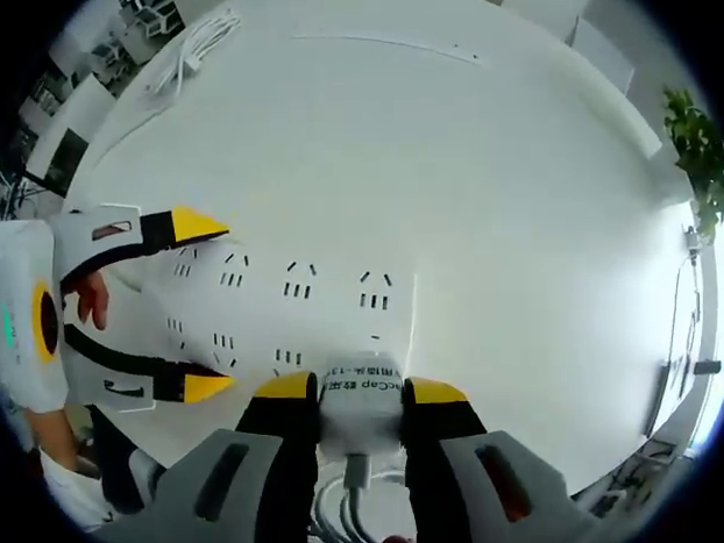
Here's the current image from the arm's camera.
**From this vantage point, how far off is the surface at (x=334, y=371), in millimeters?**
Around 107mm.

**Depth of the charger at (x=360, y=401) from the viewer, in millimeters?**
Roughly 87mm from the viewpoint.

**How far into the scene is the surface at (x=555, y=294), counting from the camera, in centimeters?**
Maybe 17.2cm.

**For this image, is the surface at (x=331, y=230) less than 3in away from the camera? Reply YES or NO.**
NO.

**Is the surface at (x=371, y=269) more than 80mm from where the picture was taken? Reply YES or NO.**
YES.

